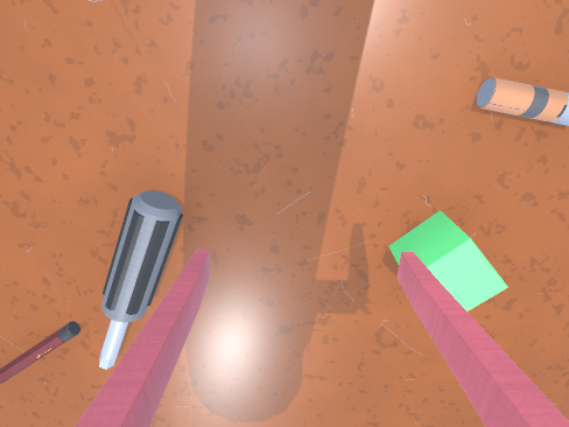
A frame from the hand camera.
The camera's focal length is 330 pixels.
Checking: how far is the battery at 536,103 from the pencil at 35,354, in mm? 325 millimetres
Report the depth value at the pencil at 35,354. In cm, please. 22 centimetres
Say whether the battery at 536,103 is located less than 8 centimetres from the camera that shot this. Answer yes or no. No
